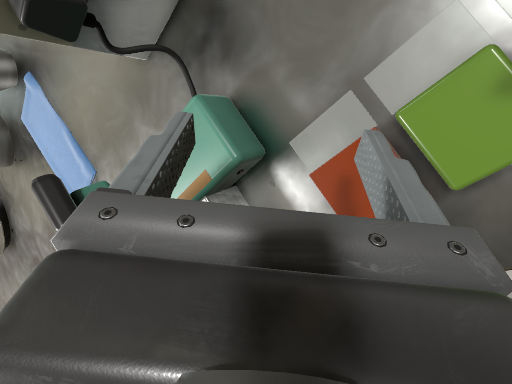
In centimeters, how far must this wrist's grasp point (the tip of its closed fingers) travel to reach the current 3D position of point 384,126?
11.8

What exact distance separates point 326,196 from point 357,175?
34mm

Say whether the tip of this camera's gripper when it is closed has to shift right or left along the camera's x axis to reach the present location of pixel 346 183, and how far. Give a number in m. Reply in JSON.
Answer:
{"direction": "right", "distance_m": 0.068}

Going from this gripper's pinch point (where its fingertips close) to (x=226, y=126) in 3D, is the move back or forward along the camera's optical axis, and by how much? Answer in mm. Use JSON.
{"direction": "forward", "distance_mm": 98}

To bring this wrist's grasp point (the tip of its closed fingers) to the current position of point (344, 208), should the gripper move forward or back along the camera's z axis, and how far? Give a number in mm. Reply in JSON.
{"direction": "forward", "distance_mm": 89}

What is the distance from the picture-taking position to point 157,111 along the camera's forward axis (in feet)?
1.191

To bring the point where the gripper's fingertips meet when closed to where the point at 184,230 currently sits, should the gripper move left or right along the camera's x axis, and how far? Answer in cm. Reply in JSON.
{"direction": "left", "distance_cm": 3.0}

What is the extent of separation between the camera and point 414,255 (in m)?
0.069

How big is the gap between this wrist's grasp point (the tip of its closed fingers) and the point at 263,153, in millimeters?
123

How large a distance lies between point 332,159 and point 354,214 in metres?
0.053

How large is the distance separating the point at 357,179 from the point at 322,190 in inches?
1.30

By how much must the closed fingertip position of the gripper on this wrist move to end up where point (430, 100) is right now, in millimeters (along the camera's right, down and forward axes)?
(113, -33, 38)

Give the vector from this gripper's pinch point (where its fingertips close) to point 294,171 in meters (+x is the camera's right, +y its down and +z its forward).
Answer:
(0.027, 0.011, 0.120)

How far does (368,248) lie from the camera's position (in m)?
0.070

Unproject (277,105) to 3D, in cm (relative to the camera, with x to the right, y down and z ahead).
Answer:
(2.1, -8.5, 27.3)

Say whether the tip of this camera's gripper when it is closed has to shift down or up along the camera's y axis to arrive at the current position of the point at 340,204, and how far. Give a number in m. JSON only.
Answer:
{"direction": "down", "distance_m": 0.043}

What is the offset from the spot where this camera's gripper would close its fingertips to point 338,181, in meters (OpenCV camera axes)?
(0.062, 0.023, 0.087)

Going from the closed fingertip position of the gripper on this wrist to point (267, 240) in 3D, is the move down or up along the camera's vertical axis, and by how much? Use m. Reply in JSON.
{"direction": "down", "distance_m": 0.044}

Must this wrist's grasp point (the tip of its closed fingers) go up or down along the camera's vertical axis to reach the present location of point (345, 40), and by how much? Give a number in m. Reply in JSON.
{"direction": "up", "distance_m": 0.093}

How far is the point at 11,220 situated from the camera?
2.489 feet
